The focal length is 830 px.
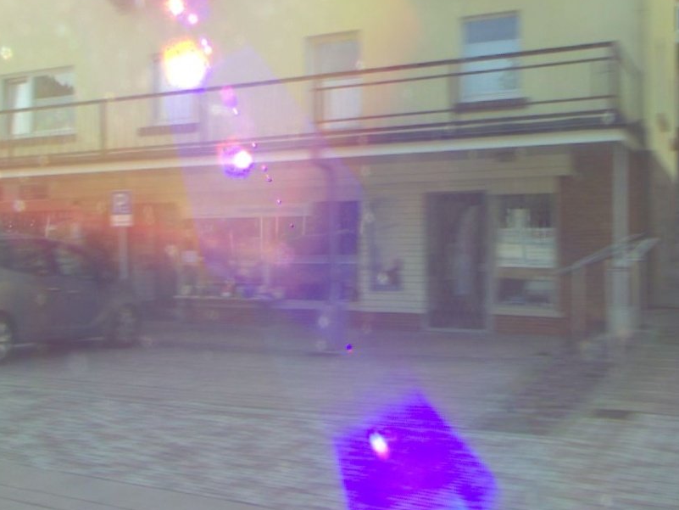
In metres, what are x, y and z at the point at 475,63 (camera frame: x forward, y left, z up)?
(11.09, -1.79, 2.44)

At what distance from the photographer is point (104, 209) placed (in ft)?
53.8

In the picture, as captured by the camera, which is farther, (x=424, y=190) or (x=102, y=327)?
(x=424, y=190)

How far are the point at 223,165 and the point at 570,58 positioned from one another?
5539 mm

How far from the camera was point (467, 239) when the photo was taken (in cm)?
1416

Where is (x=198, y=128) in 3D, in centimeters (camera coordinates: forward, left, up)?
(1565, 269, 231)

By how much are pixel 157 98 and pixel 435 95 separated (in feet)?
19.0

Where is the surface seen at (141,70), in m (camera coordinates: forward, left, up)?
(16.17, 3.90, 3.48)

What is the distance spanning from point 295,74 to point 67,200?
5654 mm

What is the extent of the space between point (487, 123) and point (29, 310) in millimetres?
7519

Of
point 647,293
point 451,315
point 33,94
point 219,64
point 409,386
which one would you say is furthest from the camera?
point 33,94

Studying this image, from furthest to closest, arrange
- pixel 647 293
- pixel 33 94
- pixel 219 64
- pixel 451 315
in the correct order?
pixel 33 94
pixel 219 64
pixel 451 315
pixel 647 293

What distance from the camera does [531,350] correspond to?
11.8 m

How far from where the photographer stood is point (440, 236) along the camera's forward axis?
1391 centimetres

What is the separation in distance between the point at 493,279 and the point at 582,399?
625 centimetres

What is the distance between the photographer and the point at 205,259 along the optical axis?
62.7ft

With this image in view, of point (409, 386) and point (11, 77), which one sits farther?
point (11, 77)

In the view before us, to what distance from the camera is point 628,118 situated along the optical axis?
11.7m

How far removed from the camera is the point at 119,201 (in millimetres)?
14037

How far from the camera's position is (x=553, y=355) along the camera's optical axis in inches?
439

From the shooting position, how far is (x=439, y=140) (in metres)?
11.1

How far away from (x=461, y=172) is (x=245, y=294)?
464cm

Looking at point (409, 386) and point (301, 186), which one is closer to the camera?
point (409, 386)
